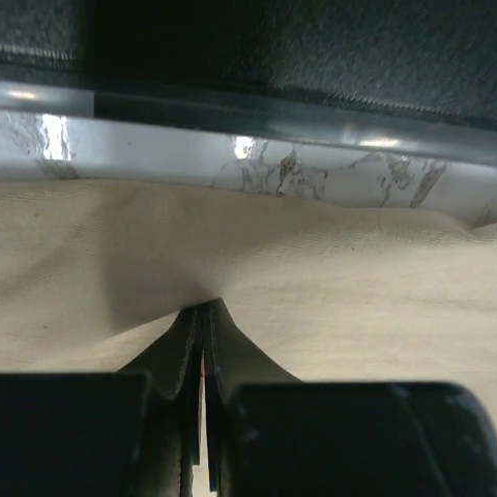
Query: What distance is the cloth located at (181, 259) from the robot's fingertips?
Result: 30 mm.
